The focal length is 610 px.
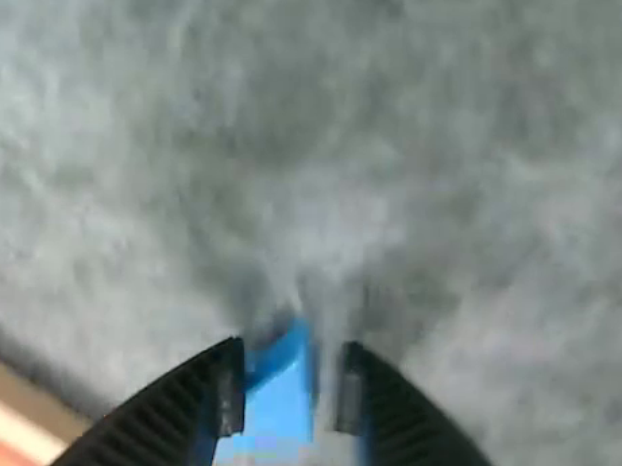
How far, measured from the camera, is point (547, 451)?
0.143 m

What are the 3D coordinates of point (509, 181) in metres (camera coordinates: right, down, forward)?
(0.034, -0.009, 0.106)

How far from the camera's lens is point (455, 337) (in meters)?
0.125

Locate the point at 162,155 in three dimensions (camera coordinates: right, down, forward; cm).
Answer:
(-2.5, -1.3, 10.3)

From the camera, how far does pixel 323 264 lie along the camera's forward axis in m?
0.115

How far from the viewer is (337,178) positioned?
4.15 inches

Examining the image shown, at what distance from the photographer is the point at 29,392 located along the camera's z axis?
127 mm

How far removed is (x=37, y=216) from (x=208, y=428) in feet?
0.161

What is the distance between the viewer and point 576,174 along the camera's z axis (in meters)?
0.106

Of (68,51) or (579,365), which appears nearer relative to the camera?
(68,51)

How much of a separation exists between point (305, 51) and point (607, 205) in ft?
0.195

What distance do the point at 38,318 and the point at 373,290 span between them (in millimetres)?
68

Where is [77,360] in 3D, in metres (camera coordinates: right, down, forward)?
(-0.050, 0.027, 0.128)

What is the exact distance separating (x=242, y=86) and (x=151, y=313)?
5.1 centimetres

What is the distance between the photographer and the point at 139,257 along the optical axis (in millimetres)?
114

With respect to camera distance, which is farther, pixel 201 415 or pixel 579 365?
pixel 579 365

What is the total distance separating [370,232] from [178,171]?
3.6 centimetres

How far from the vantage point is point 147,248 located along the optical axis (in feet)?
0.371

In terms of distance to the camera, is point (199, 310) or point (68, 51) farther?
point (199, 310)

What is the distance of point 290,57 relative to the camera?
0.310ft

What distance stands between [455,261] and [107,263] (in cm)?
6.6
